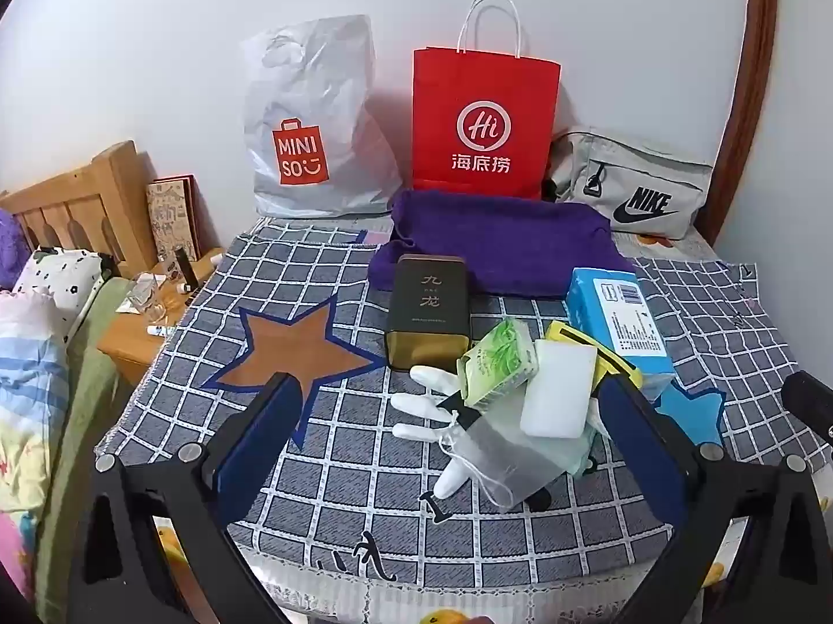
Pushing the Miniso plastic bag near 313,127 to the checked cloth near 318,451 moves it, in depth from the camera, closer
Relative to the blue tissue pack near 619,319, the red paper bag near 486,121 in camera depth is farther.
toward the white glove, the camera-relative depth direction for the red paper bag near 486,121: closer
